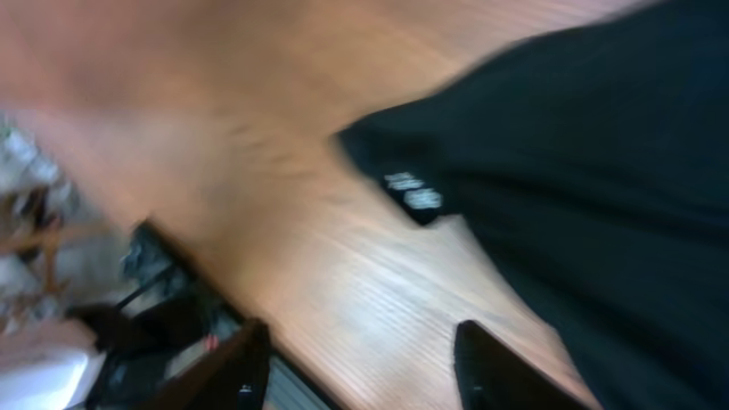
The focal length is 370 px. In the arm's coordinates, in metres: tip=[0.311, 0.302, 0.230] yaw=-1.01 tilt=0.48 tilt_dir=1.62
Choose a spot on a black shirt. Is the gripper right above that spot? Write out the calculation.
Black shirt: at (565, 147)
Going straight down, the gripper lands at: (477, 197)
Offset right in the picture ≈ 0.056 m
Offset up in the picture ≈ 0.040 m
Picture right, in the arm's axes = (cos(yaw), sin(yaw)) = (cos(-1.01), sin(-1.01)) = (0.532, -0.847)
Picture up, in the arm's axes = (-sin(yaw), cos(yaw)) = (0.847, 0.532)
Move = offset right × picture right + offset up × picture up = 0.056 × (0.532, -0.847) + 0.040 × (0.847, 0.532) = (0.064, -0.026) m
Goal = tip + move = (0.311, 0.302) + (0.064, -0.026) = (0.375, 0.276) m
Distance to move = √(0.064² + (-0.026)²) = 0.069 m
Lined up (within 0.02 m)? 0.069 ≥ 0.02, so no
